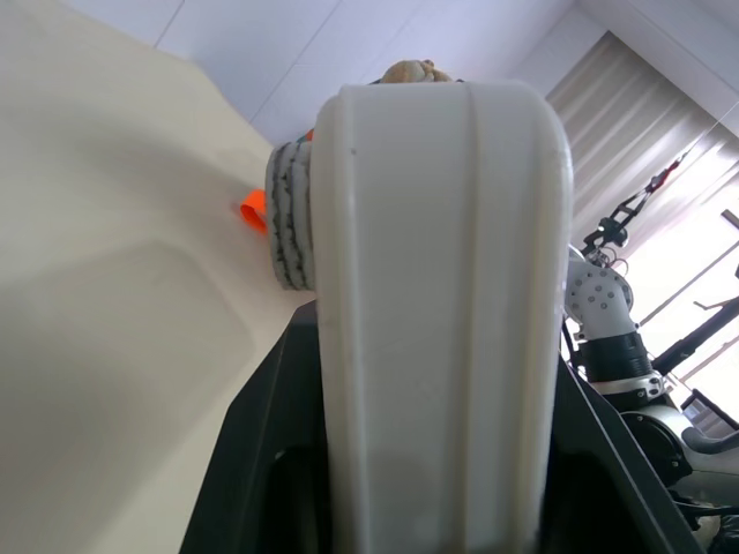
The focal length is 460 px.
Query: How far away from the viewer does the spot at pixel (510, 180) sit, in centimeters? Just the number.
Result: 6
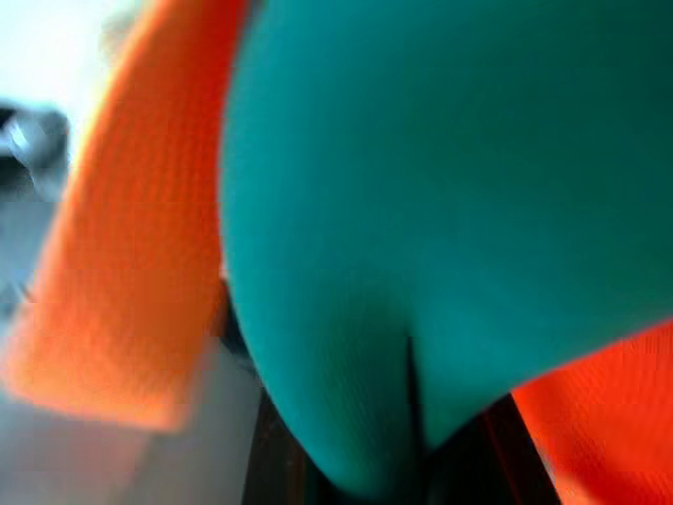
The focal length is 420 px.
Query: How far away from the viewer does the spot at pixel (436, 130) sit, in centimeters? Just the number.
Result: 6
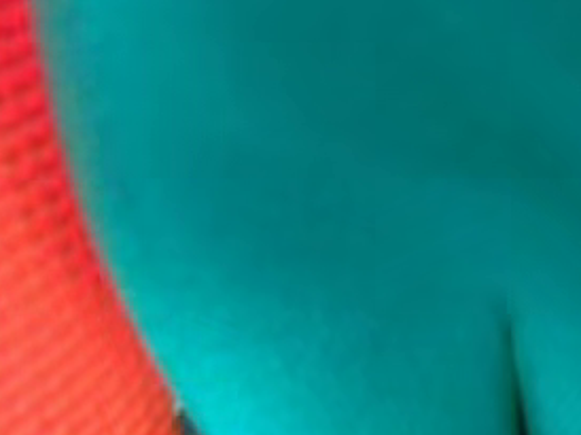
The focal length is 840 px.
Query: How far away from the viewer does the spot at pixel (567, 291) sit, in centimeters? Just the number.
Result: 6
